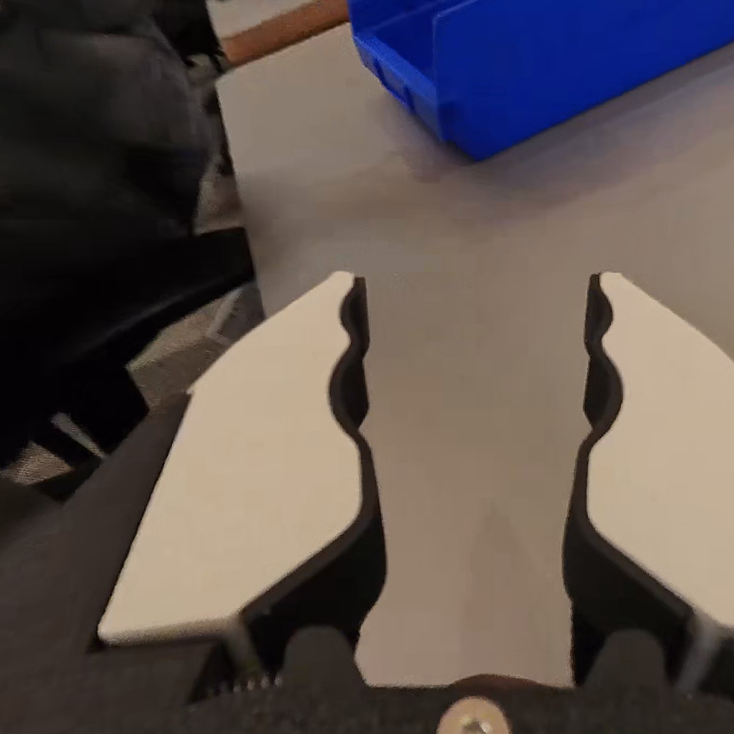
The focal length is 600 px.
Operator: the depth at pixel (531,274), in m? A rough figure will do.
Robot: 0.31 m
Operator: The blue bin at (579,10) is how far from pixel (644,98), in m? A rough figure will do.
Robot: 0.08 m
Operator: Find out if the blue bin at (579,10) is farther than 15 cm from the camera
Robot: yes
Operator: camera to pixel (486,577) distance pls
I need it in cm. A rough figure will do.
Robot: 22 cm
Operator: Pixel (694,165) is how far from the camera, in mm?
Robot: 313 mm
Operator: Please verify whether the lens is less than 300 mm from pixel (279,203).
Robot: no
